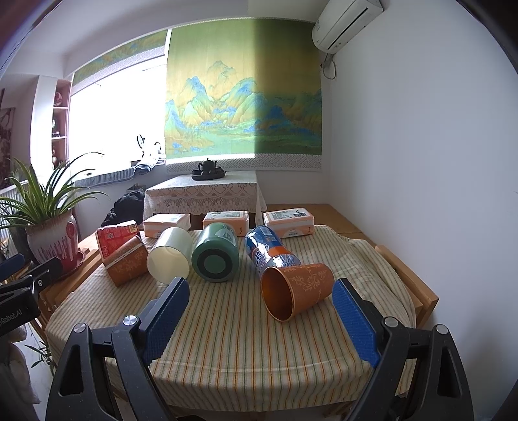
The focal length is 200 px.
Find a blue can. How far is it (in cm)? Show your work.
Pixel: (264, 248)
Edge pixels: (251, 259), (282, 244)
Size in the image = √((282 − 251)² + (259 − 244)²) = 34 px
Real size ≈ 5.7 cm
Depth = focal length × real size / size in the image = 200 × 5.7 / 34 = 33.5 cm
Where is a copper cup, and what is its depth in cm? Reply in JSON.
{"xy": [296, 290], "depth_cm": 22.3}
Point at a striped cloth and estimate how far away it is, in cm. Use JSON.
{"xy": [233, 327], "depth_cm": 23.8}
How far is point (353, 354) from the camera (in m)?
0.182
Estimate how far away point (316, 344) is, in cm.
20.7
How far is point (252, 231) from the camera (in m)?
0.383
